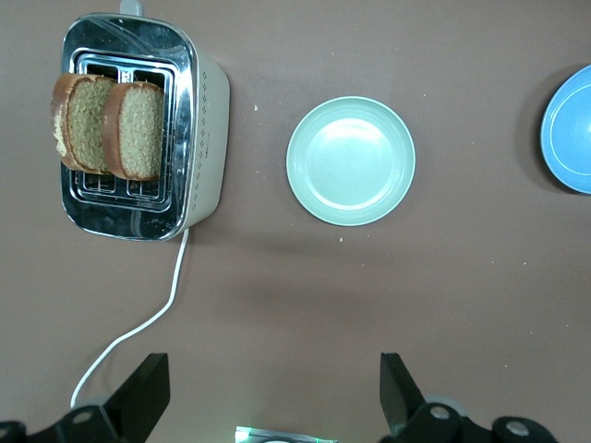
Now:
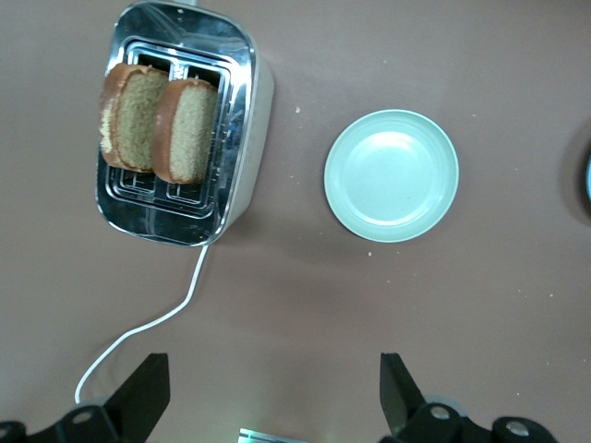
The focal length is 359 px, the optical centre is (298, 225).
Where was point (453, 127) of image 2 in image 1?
[406, 109]
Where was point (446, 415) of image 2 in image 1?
on the gripper
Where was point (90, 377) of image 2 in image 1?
[85, 385]
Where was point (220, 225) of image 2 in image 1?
[180, 217]
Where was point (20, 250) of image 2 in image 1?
[8, 268]
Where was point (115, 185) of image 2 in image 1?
[79, 189]
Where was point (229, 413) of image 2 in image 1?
[223, 411]
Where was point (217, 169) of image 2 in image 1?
[171, 164]
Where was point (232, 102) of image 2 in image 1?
[177, 100]
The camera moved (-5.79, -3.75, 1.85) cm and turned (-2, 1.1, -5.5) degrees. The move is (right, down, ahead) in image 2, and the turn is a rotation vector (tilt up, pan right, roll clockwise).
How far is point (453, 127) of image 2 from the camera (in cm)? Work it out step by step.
In image 1: (406, 109)
Lens distortion: small
Corrected for the turn = (406, 109) rotated by (2, -1.1, 5.5) degrees = (411, 106)
Shift in x = 411 − 453 = -42 px
Pixels from centre = 411 − 298 = 113 px
Depth = (focal length × move right − pixels from centre × move ahead) ÷ shift = (359 × (-5.79) − 113 × 1.85) ÷ (-42) = (-2078.61 − 209.05) ÷ (-42) = -2287.66 ÷ (-42) = 54.5 cm
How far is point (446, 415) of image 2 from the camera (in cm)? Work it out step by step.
In image 1: it moves with the camera, so can't triangulate
Depth by eye ≈ 10.1 cm
